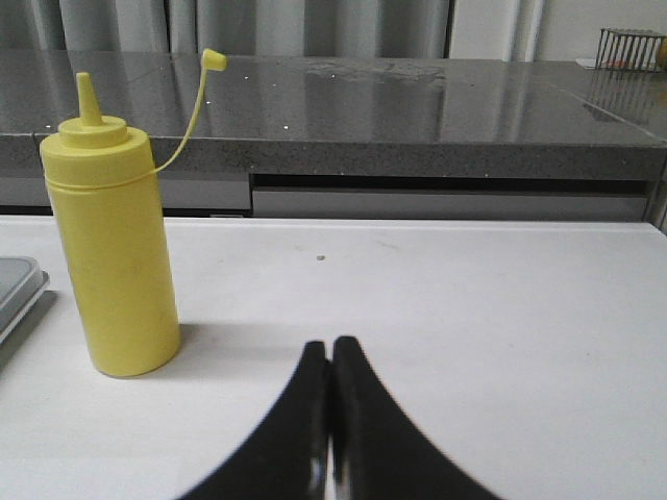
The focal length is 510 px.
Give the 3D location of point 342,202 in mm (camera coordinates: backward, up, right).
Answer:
(-593, 41, 14)

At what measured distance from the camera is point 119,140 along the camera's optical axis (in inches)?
11.93

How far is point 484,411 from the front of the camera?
336 mm

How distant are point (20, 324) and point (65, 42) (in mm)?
900

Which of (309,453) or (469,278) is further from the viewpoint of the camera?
(469,278)

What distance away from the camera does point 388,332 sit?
1.342 ft

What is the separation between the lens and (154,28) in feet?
3.487

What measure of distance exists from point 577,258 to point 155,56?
0.882 metres

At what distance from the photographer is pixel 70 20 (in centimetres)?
106.4

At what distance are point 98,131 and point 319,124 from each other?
33.8 cm

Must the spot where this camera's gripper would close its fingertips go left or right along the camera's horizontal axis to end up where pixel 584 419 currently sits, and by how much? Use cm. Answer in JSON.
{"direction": "right", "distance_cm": 15.9}

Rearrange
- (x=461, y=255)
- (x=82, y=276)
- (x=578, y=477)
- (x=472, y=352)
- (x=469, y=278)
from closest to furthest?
(x=578, y=477), (x=82, y=276), (x=472, y=352), (x=469, y=278), (x=461, y=255)

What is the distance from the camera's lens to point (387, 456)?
0.070m

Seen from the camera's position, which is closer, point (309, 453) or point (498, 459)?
point (309, 453)

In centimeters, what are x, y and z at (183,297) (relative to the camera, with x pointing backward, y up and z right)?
(-45.0, -5.2, -12.8)

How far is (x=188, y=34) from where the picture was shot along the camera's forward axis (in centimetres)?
107.3

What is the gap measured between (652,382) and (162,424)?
33.3cm

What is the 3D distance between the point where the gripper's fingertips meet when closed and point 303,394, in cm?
3.1

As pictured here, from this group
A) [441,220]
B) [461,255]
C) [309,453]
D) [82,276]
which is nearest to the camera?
[309,453]

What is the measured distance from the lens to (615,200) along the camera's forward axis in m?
0.589

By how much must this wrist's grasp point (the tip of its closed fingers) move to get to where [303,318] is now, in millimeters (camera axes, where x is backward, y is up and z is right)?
(-308, -35, -25)

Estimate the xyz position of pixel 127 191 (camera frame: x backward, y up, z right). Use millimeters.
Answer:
(-302, 27, -119)

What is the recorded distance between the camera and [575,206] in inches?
23.40

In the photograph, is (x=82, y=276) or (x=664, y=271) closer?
(x=82, y=276)

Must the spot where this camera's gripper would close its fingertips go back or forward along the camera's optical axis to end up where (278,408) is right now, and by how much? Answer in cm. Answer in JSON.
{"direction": "back", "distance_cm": 3.3}

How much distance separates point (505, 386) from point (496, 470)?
72mm

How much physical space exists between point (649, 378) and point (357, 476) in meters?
0.378
